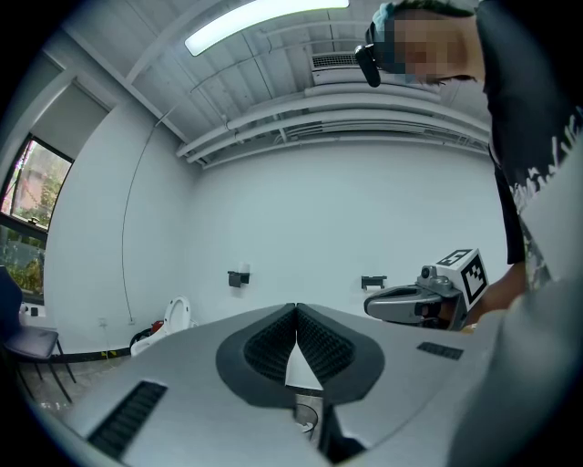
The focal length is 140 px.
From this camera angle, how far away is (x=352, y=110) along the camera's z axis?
1014mm

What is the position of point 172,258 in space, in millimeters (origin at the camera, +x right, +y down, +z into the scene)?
(-1601, 316, 1451)

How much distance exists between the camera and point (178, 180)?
153.2 centimetres

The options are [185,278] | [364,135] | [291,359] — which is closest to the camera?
[291,359]

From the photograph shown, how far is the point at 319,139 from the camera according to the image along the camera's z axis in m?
1.326

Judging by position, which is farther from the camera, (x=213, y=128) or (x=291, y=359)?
(x=213, y=128)

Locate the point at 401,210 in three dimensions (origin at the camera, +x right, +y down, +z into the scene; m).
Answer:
(0.920, -0.210, 1.010)

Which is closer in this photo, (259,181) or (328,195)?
(328,195)

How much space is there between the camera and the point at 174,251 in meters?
1.486

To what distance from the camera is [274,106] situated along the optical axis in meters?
1.031

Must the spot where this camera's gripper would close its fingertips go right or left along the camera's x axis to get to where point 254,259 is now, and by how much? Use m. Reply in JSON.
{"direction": "left", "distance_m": 0.380}

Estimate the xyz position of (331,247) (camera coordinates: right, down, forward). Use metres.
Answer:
(0.296, 0.107, 1.095)

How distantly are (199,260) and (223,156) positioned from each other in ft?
5.169

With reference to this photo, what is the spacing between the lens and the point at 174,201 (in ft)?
4.899

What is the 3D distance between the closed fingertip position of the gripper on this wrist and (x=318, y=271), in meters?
1.007

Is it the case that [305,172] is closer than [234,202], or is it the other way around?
[305,172]

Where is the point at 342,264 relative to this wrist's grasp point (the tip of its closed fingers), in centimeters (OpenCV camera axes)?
(37.1, 18.6, 92.5)

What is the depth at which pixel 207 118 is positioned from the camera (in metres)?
1.313

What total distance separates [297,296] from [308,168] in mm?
1243

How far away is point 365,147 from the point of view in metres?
1.256

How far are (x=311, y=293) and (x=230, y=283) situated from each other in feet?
2.326

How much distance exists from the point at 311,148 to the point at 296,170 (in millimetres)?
354

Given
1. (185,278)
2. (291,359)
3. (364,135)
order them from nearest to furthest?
(291,359)
(364,135)
(185,278)

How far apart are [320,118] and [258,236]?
132.0 cm

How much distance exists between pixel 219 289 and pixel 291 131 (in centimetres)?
188.6

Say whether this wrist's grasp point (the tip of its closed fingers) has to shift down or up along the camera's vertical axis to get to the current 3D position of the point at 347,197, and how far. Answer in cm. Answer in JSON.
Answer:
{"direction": "up", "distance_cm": 38.5}

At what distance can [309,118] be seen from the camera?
111.3cm
